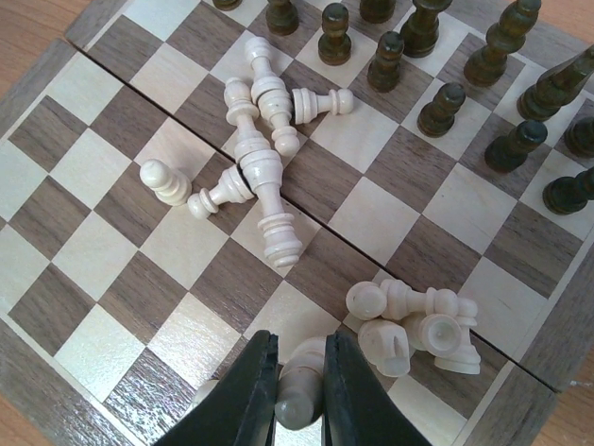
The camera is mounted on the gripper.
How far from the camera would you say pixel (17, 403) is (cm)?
The depth is 16.0 cm.
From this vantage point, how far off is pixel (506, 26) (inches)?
It's about 5.5 in away.
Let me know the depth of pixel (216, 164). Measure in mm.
About 172 mm from the camera.
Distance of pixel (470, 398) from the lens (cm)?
Maybe 14.5 cm.
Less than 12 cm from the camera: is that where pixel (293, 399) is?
Yep.
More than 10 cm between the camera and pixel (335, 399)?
Nope.
